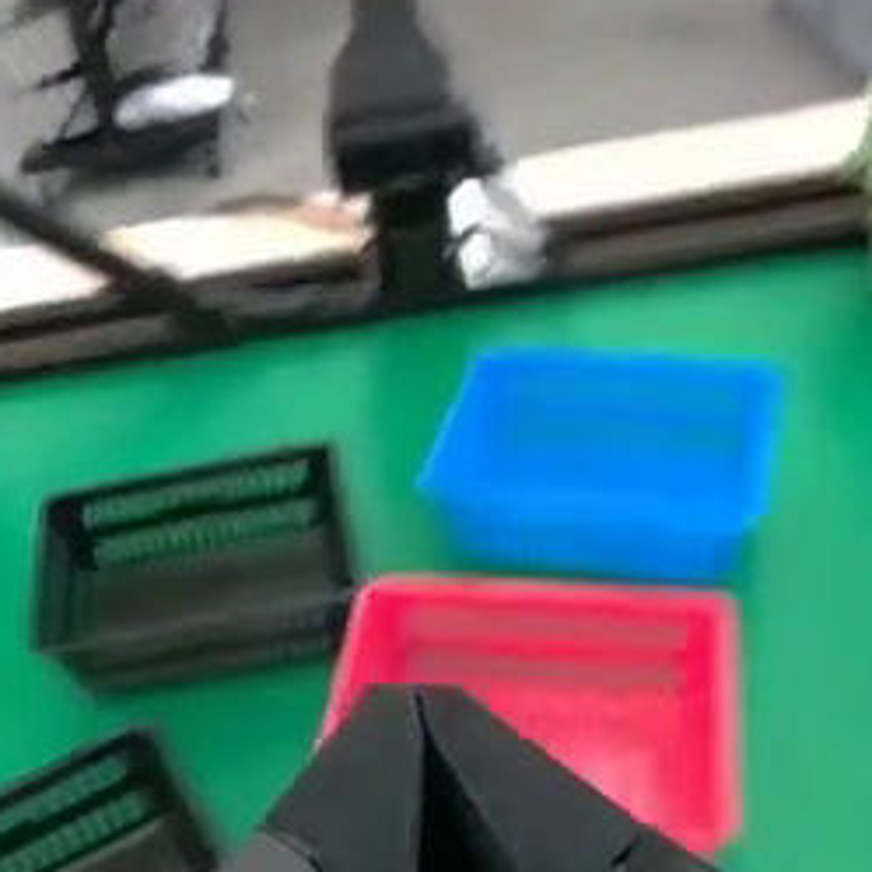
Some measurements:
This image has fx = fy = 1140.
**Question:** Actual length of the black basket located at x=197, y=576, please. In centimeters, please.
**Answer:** 15.6 cm.

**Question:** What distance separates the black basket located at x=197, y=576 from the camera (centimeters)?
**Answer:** 59.6 cm.

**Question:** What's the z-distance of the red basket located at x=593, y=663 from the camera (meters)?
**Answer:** 0.488 m.

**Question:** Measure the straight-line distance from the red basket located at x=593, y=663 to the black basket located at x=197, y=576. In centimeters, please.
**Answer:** 21.2 cm.

